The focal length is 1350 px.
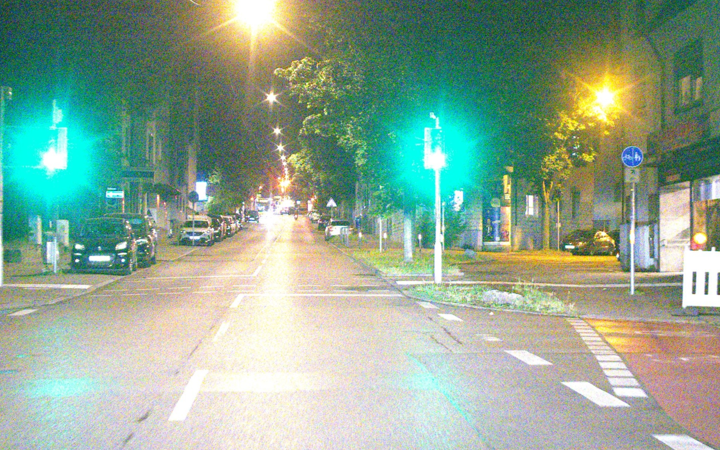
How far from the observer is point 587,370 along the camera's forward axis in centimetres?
1348

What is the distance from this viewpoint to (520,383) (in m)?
12.5

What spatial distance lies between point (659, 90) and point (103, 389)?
1434 inches

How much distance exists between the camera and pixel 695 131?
32.6m

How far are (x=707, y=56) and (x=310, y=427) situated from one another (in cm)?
2736

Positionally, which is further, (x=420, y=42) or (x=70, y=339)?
(x=420, y=42)

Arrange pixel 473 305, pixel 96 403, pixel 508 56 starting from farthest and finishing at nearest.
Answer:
pixel 508 56
pixel 473 305
pixel 96 403

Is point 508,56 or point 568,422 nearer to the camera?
point 568,422

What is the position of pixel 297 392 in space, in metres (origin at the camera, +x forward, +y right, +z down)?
(11.72, -0.54, 1.45)

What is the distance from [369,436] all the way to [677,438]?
7.11 feet

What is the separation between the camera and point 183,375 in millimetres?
12977

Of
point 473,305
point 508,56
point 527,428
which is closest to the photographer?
point 527,428

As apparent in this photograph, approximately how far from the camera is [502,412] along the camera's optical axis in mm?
10649

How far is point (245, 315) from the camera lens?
68.0 feet

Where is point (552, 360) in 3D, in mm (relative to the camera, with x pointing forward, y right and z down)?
(14472, 2063, 1447)

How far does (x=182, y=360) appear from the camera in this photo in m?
14.3

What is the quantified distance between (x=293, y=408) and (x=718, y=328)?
11555mm

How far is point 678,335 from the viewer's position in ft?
60.3

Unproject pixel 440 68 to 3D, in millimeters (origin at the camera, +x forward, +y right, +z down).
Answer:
(35528, 2125, -4093)

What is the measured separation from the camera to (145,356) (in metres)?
14.8

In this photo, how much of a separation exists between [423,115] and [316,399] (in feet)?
77.5

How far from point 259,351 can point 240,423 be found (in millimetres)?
5238

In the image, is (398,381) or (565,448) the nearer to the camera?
(565,448)
